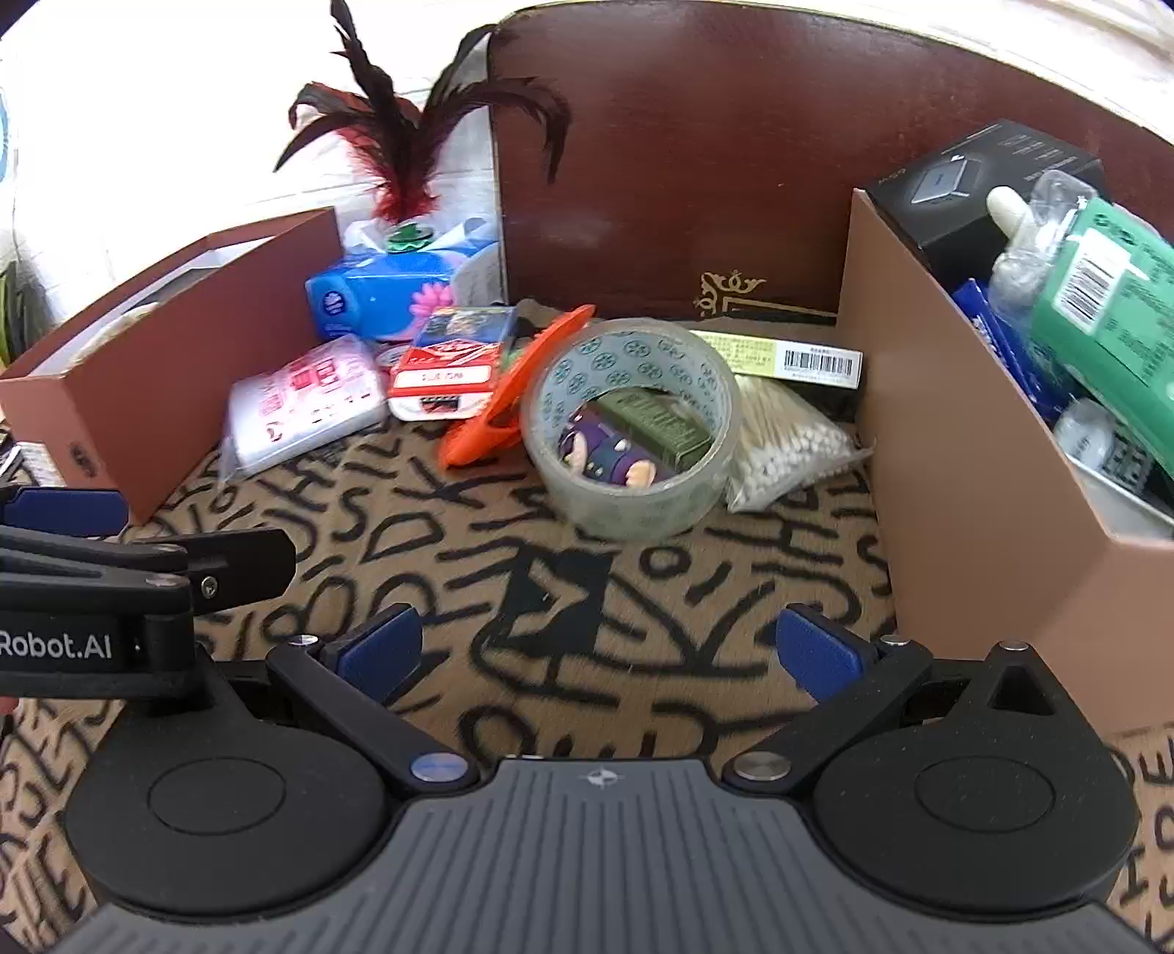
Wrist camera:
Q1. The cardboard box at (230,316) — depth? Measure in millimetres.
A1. About 295 millimetres.

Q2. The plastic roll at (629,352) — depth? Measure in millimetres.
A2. About 257 millimetres.

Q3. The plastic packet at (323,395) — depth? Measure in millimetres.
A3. About 286 millimetres.

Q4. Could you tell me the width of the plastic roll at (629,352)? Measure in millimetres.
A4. About 89 millimetres.

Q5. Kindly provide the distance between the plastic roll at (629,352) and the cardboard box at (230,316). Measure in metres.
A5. About 0.271 metres.

